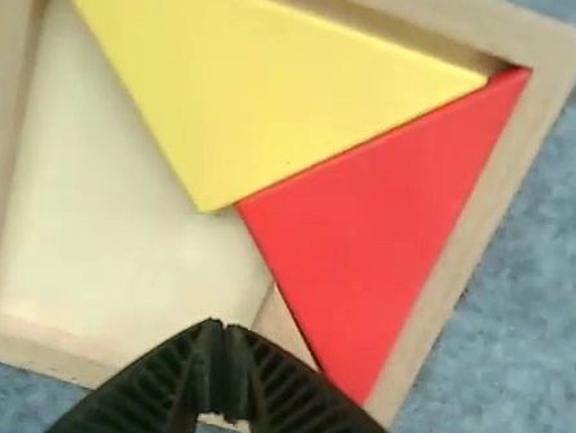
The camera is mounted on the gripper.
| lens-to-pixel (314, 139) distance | 0.128m |
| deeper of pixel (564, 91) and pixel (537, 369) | pixel (537, 369) |
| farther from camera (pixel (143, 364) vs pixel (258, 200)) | pixel (258, 200) |
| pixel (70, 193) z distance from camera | 0.139m |
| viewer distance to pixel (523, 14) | 0.121m |
